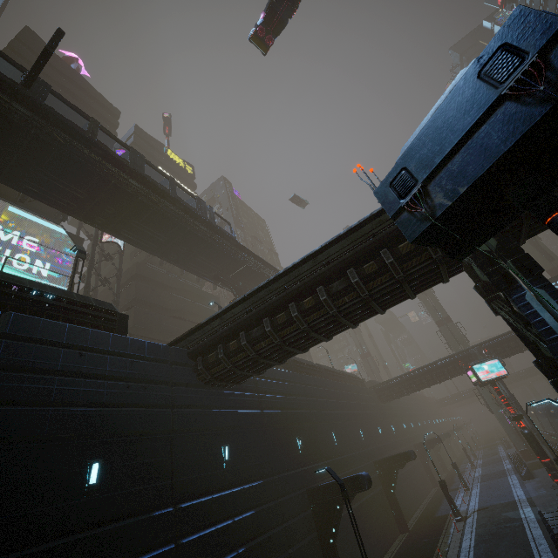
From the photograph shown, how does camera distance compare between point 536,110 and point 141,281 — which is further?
point 141,281

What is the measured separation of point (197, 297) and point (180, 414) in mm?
24333

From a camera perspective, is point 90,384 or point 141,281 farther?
point 141,281

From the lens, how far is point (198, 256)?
24.9 meters

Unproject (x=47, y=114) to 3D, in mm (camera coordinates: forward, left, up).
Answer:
(14742, 12231, 8684)

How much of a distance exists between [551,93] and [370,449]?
95.4ft

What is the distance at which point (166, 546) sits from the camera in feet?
28.9

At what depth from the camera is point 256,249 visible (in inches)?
2191

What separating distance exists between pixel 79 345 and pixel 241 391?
864cm

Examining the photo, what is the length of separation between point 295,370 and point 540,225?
17693 millimetres

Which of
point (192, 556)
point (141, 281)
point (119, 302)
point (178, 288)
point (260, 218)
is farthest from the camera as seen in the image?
point (260, 218)

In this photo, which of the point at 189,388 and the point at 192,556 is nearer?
the point at 192,556

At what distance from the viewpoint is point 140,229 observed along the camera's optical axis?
21062 mm

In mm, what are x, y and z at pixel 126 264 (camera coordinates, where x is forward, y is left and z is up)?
(33594, 18319, 1732)

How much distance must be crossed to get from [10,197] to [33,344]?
21.7 m

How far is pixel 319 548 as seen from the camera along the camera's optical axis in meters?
14.0

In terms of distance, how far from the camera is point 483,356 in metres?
31.4

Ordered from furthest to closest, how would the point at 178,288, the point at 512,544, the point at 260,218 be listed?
the point at 260,218 > the point at 178,288 > the point at 512,544

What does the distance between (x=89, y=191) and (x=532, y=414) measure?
6580 cm

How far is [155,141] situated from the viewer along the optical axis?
46.0 metres

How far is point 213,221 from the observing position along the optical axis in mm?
24625

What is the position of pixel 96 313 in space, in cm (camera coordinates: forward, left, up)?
(1144, 749, -141)

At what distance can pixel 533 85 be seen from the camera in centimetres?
301
